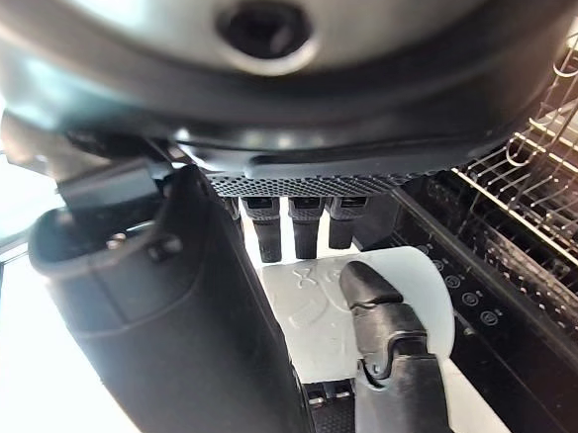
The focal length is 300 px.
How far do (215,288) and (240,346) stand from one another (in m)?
0.017

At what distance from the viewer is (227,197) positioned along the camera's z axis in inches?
4.25

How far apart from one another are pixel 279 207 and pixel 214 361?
0.082 meters

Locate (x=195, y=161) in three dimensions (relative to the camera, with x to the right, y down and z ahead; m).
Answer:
(-0.019, -0.011, 0.061)

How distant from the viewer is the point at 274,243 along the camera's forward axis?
14.7 centimetres

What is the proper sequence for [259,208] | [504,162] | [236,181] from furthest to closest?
[504,162], [259,208], [236,181]

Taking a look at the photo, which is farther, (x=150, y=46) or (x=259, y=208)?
(x=259, y=208)

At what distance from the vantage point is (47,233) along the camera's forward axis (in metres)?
0.052

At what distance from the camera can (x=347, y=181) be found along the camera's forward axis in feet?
0.279

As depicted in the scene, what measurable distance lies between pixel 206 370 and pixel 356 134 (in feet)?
0.185

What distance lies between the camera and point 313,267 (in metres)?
0.145

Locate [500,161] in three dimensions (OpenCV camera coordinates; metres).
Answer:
(0.299, -0.077, 0.420)

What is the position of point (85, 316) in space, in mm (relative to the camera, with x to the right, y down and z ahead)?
(-35, 17, 51)

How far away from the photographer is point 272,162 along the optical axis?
0.059m

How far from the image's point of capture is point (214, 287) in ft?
0.198

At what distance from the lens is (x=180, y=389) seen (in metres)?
0.060

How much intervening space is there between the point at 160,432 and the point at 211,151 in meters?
0.061

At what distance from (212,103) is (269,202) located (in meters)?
0.079

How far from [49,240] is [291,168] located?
45 millimetres

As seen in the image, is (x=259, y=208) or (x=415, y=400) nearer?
(x=415, y=400)

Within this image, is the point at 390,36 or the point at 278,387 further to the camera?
the point at 278,387

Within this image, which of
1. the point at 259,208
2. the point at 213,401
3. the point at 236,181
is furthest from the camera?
the point at 259,208

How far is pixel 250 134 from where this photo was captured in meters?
0.053
